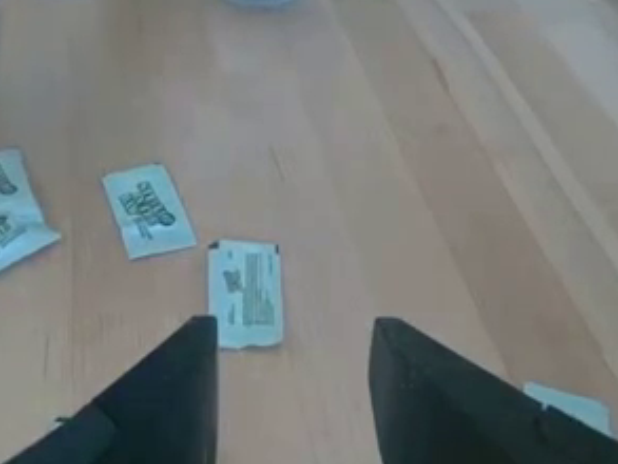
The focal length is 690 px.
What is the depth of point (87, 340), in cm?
30.4
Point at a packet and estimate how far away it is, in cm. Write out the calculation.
Position in the image: (247, 287)
Edge pixels: (207, 295), (281, 295)
Span in the image = 281 - 207 = 74 px
True span ≈ 3.4 cm
Distance = focal length * true span / span in the image = 690 * 3.4 / 74 = 31.7 cm
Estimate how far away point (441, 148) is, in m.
0.40
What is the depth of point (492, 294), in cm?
32.8
